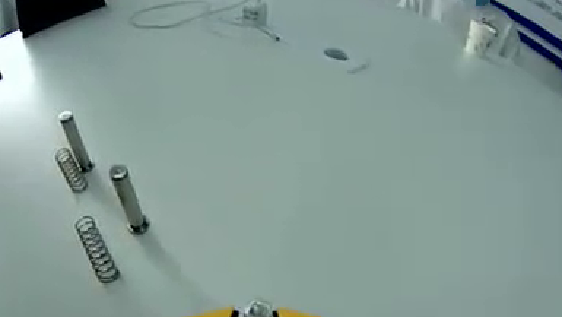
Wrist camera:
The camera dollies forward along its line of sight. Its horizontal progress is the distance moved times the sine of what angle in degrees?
47

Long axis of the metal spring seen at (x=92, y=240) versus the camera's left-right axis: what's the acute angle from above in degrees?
47

